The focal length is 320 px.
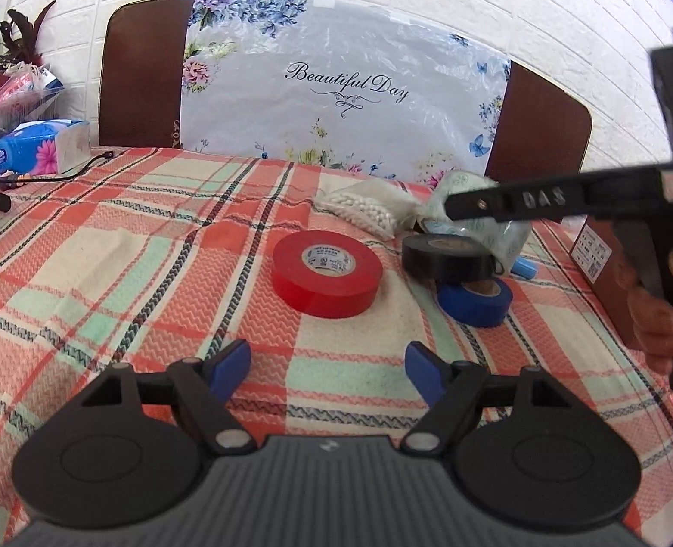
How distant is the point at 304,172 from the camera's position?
36.6 centimetres

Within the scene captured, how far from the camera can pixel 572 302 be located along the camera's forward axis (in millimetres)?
262

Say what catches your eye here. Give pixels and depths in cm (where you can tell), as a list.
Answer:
- black cable (77, 171)
- brown cardboard box (603, 257): 28.2 cm
- tissue pack (38, 147)
- blue tape roll (476, 303): 19.7 cm
- black tape roll (448, 259): 20.9 cm
- red tape roll (327, 279): 18.8 cm

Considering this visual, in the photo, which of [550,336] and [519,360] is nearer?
[519,360]

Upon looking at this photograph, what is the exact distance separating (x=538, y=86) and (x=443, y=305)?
43.0cm

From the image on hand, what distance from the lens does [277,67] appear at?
0.36m

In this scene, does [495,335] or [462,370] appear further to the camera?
[495,335]

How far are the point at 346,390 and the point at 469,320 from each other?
10.6cm

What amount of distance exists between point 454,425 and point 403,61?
0.44m

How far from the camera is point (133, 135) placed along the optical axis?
0.40 meters

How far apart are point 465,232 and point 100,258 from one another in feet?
0.84

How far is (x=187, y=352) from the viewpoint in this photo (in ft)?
0.46

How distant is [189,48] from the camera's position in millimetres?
331

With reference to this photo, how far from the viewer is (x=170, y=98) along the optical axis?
372 mm

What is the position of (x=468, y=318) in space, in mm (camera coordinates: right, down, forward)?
(89, 30, 201)

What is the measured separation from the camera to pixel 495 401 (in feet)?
0.26

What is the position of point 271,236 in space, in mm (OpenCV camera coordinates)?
(-49, -28, 241)

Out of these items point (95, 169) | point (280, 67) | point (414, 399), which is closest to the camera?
point (414, 399)
